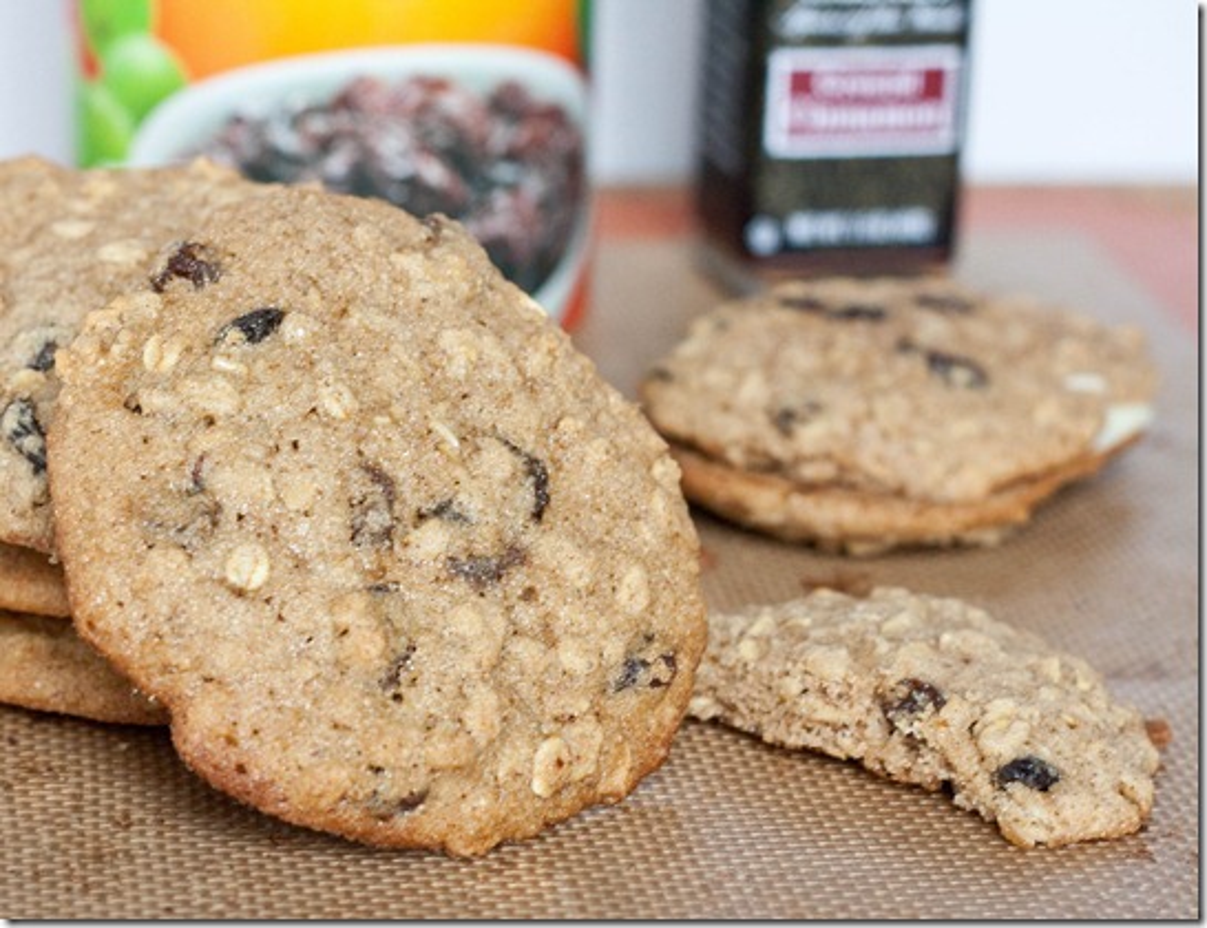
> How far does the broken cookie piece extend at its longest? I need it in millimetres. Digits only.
63
